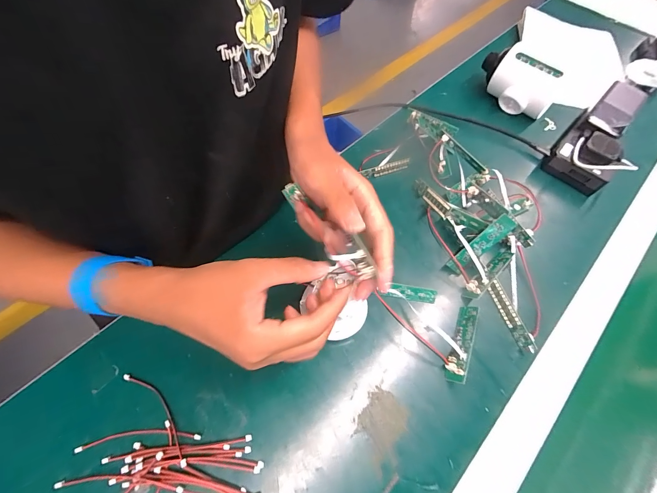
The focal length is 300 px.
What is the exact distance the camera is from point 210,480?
26.2 centimetres

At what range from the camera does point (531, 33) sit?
0.576 metres

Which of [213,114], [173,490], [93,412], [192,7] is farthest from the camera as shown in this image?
[93,412]

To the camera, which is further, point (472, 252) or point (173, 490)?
point (472, 252)

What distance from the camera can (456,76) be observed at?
1.779 ft

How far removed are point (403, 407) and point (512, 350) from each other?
0.137 m

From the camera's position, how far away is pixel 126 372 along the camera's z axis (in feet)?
0.984

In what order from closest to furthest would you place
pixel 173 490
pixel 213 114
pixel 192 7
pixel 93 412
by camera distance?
pixel 192 7 < pixel 213 114 < pixel 173 490 < pixel 93 412

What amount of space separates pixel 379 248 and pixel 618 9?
3.754ft

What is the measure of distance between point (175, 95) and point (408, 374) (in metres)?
0.317

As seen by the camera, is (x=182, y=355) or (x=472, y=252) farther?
(x=472, y=252)

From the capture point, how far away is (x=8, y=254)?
0.261 meters

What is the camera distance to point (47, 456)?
270mm

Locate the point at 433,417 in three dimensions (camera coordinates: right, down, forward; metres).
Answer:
(0.103, 0.167, 0.295)

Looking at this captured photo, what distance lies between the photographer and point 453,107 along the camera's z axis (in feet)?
1.679

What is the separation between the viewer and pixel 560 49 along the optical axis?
1.861 feet

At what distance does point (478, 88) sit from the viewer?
53.3 centimetres

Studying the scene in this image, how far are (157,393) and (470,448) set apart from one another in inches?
11.83

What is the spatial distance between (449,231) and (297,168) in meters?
0.235

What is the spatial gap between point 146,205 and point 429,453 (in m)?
0.329

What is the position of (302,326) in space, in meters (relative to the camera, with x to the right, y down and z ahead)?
(-0.018, 0.056, 0.212)

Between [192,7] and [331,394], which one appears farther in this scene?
[331,394]

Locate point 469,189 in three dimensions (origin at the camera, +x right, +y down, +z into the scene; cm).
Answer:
(18.9, -7.6, 40.5)
